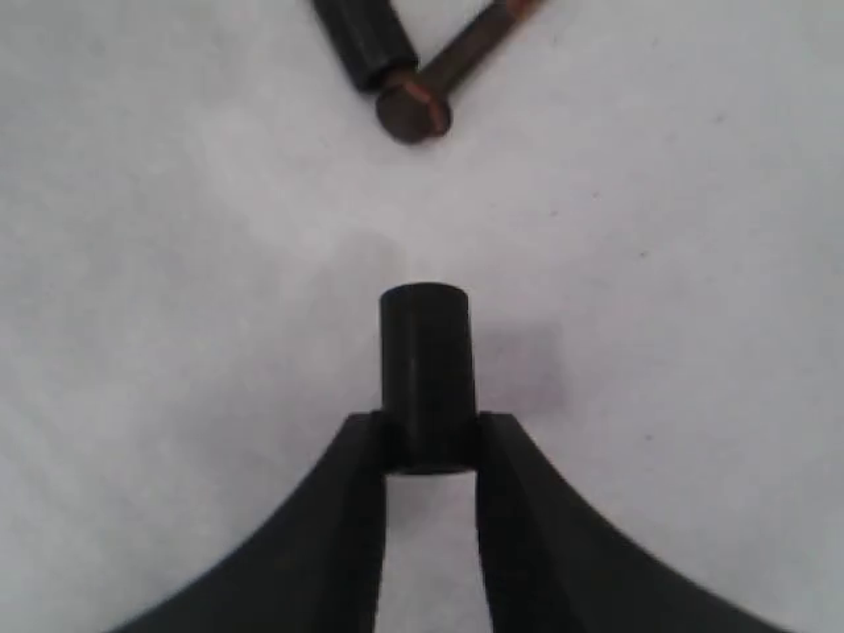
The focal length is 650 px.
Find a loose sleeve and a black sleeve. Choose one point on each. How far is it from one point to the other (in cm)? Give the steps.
Loose sleeve: pixel (363, 38), depth ≈ 16.0 cm
Black sleeve: pixel (427, 368), depth ≈ 12.1 cm
Offset in the image plane ≈ 7.8 cm
Depth offset = 16.0 − 12.1 = 3.9 cm
Distance = √(offset in the image plane² + depth offset²) = √(7.8² + 3.9²) = 8.7 cm
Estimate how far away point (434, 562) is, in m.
0.157
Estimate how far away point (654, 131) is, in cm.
19.5
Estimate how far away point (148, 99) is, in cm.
15.7
